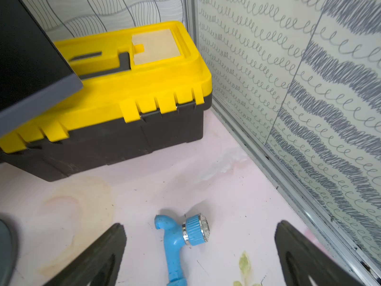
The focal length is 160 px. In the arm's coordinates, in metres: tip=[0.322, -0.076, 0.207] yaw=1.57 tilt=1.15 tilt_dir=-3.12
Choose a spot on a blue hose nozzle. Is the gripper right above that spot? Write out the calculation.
Blue hose nozzle: pixel (177, 237)
Going straight down, the gripper lands at: (206, 262)
Error right in the image ≈ -0.041 m
Error up in the image ≈ 0.025 m
Image right, in the arm's axes = (cos(yaw), sin(yaw)) = (cos(1.57), sin(1.57)) = (0.001, 1.000)
Image up, in the arm's axes = (-sin(yaw), cos(yaw)) = (-1.000, 0.001)
Move = error right × image right + error up × image up = -0.041 × (0.001, 1.000) + 0.025 × (-1.000, 0.001) = (-0.025, -0.041) m
Target = tip + move = (0.322, -0.076) + (-0.025, -0.041) = (0.297, -0.117) m
Distance to move = √((-0.025)² + (-0.041)²) = 0.048 m
Lined up (within 0.02 m)? 0.048 ≥ 0.02, so no
